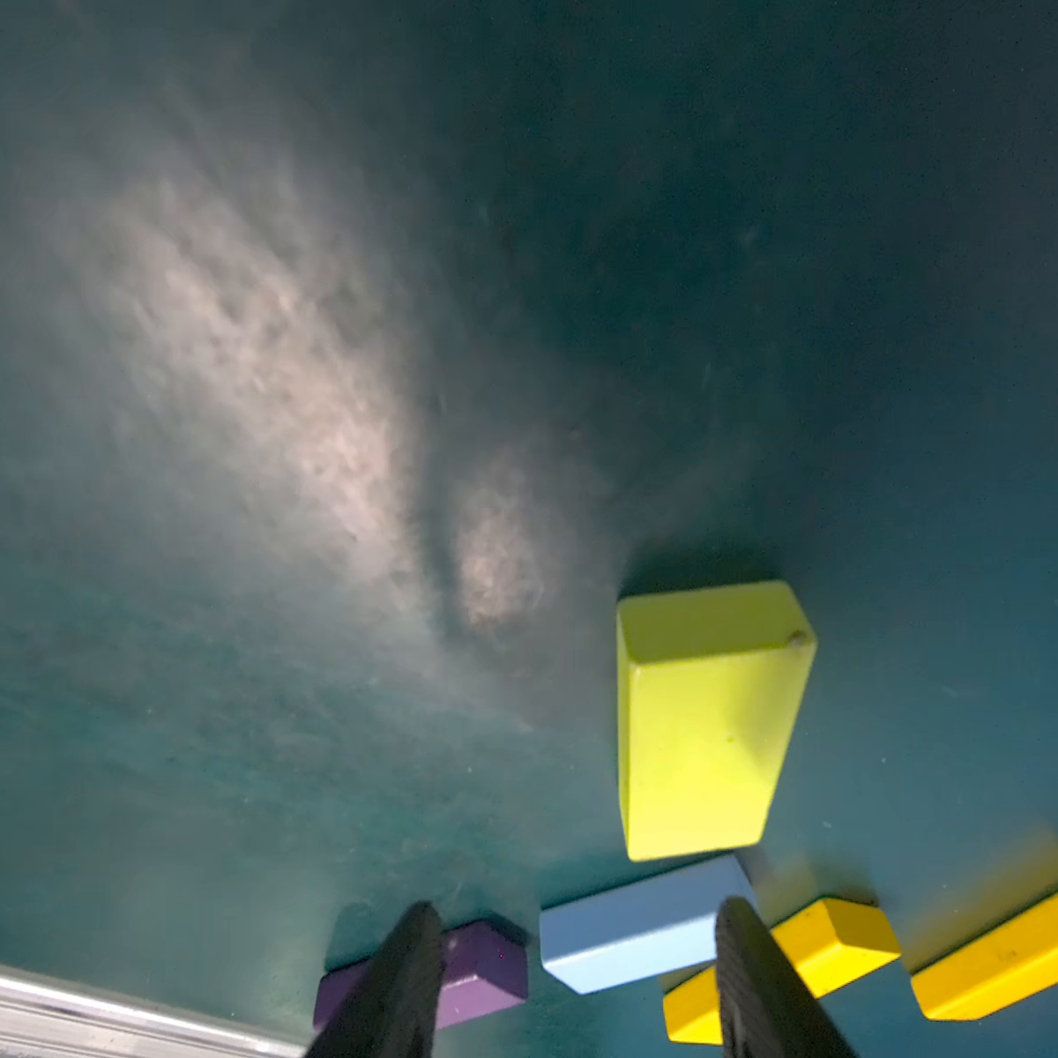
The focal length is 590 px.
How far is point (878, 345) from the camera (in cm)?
7.7
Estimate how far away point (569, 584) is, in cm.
9.9
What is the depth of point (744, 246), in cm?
6.9
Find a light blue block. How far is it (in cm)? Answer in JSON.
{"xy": [627, 935], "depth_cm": 16.0}
